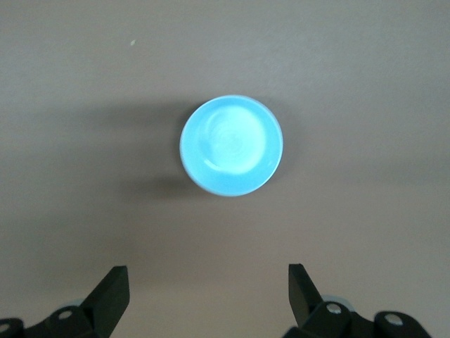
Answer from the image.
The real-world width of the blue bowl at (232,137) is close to 120 mm.
